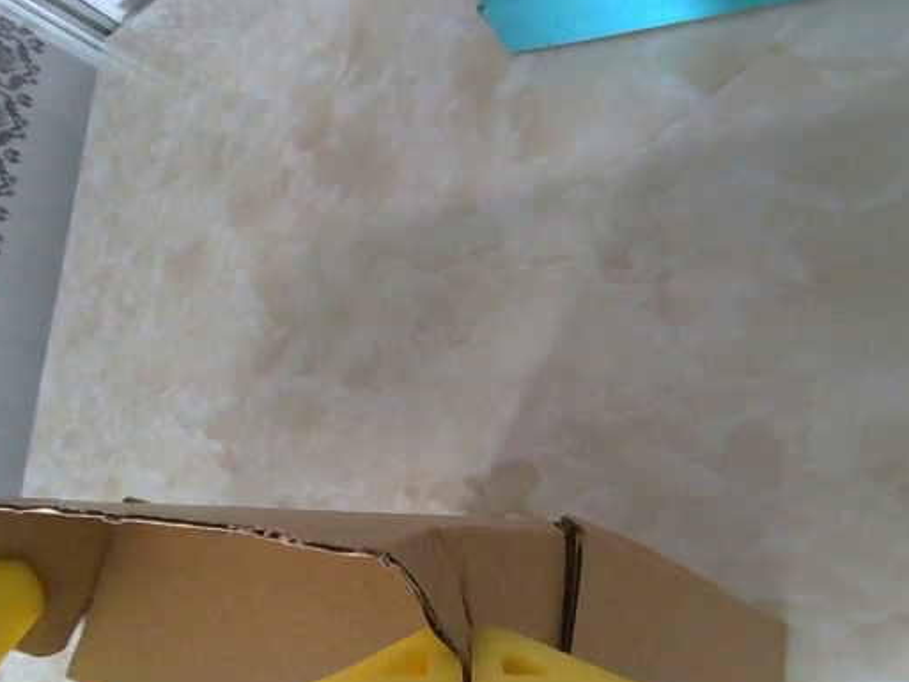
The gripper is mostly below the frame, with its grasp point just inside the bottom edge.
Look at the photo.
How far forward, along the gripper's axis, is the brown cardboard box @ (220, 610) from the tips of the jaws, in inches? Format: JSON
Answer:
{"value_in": 2.3}
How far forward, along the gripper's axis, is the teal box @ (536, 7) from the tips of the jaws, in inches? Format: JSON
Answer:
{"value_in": 11.4}
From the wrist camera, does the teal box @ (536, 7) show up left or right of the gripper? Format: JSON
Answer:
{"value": "right"}
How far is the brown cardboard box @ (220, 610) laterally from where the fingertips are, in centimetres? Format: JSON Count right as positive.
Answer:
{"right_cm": -5.8}
